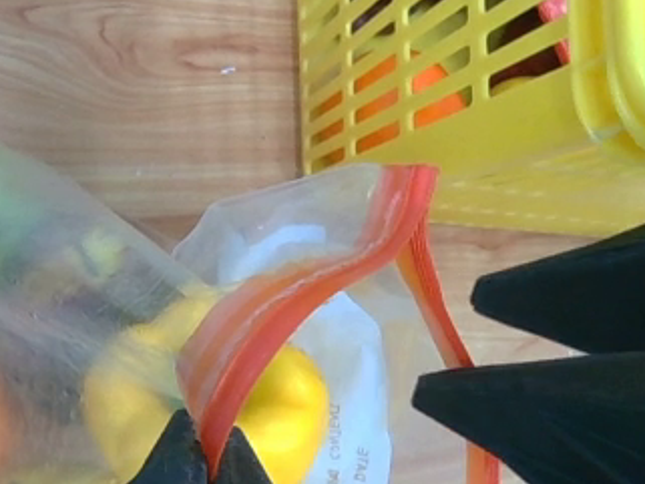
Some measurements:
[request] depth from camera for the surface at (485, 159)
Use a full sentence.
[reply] In this image, the depth of the surface at (485, 159) is roughly 12.0 inches.
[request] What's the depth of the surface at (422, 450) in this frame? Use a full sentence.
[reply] The surface at (422, 450) lies at roughly 18.3 inches from the camera.
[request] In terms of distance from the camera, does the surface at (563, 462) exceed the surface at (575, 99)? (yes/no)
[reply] No.
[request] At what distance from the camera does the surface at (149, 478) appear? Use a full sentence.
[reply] The image puts the surface at (149, 478) at a depth of 4.1 inches.
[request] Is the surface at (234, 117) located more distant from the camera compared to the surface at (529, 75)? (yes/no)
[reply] Yes.
